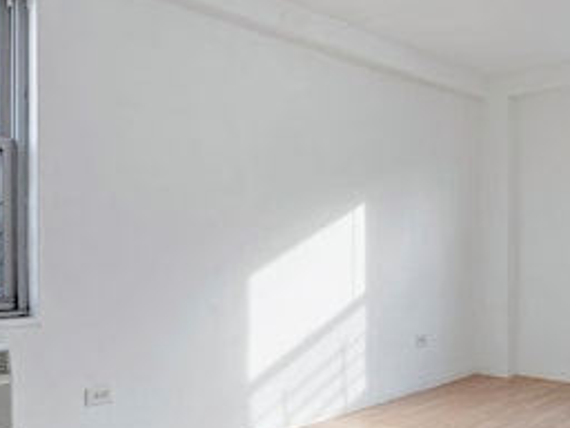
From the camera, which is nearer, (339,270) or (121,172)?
(121,172)

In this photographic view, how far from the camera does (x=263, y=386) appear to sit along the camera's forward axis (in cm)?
437

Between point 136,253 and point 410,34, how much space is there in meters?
2.68

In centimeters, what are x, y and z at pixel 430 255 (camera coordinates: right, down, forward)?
(131, 37, 573)

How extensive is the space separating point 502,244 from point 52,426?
13.5ft

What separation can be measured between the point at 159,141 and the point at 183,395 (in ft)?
4.81

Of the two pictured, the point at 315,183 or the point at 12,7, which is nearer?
the point at 12,7

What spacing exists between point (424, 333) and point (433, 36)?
2.49 metres

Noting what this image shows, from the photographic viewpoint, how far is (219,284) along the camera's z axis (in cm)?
416

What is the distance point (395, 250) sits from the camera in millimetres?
5401

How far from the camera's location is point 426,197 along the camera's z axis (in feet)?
18.7

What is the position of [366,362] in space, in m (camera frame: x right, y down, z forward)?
(0.65, 1.16, 5.10)

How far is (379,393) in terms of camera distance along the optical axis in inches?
204

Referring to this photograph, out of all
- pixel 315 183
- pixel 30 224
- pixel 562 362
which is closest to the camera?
pixel 30 224

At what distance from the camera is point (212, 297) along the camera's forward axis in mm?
4122

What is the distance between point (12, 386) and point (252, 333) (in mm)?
1470

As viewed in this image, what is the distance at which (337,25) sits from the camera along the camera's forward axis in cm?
480

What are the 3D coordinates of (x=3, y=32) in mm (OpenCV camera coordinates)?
(-1351, -890, 3609)

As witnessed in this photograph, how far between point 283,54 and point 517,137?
106 inches

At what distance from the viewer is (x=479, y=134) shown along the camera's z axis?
624 cm

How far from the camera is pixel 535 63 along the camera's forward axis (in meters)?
5.68

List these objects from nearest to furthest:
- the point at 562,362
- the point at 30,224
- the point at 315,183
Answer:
the point at 30,224 → the point at 315,183 → the point at 562,362
